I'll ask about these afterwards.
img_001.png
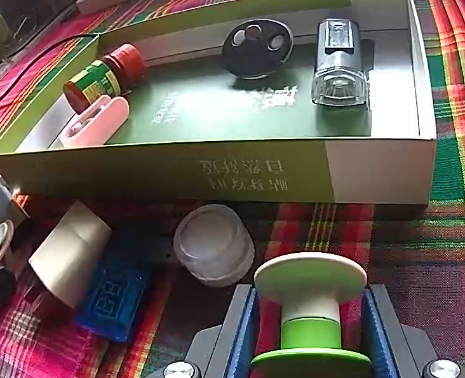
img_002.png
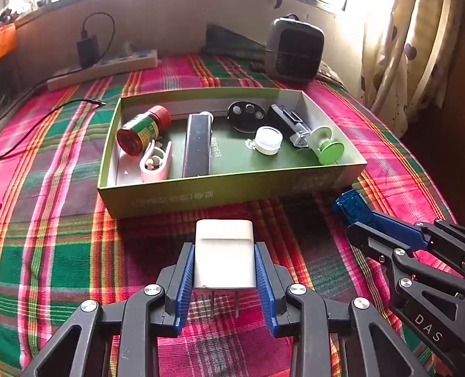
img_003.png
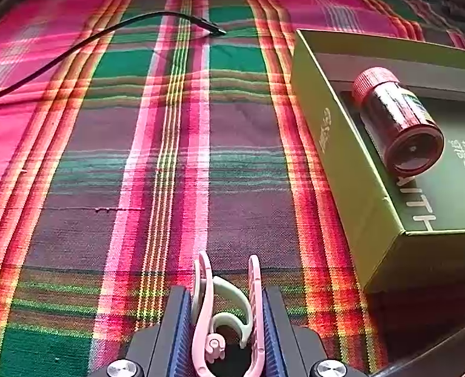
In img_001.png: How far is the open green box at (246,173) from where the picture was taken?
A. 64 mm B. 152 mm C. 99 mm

B

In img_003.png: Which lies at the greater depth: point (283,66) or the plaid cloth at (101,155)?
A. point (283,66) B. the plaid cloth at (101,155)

A

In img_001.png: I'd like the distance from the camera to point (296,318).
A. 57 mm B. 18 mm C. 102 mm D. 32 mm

C

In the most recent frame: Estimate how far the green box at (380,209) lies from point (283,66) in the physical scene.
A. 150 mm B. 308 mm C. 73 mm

A

